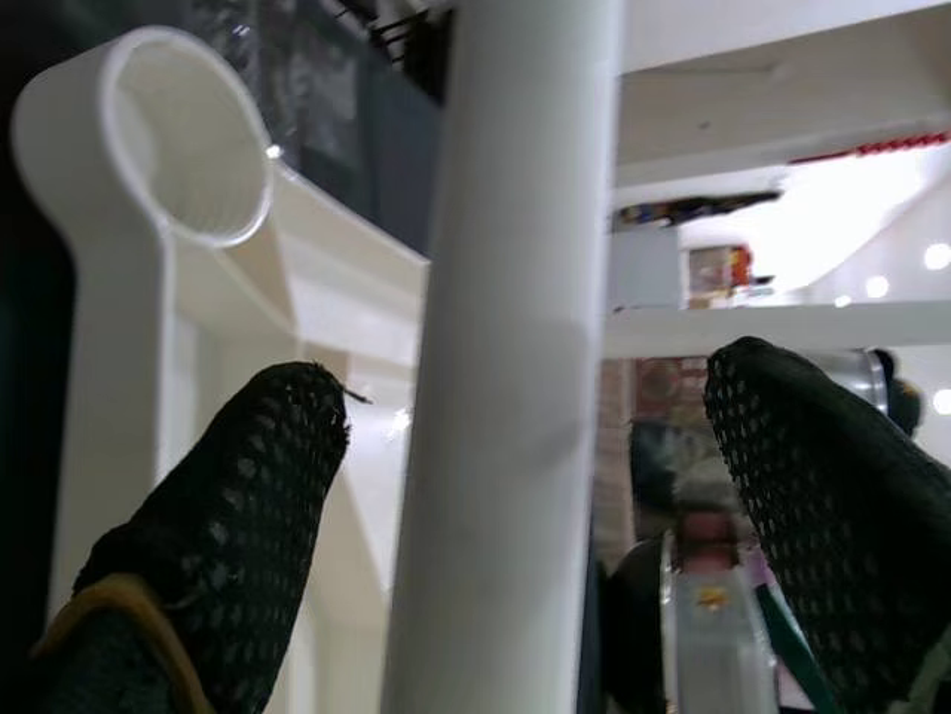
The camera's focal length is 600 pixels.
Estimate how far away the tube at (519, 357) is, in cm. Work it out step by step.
Actual size ~ 2.6 cm
Edges: (420, 350), (600, 364)
Size in the image = sqrt((600 - 420)**2 + (364 - 350)**2) = 181 px
Depth = focal length * actual size / size in the image = 600 * 2.6 / 181 = 8.6 cm
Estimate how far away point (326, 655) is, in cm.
23.6
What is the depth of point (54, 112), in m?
0.142
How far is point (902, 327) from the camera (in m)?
0.364
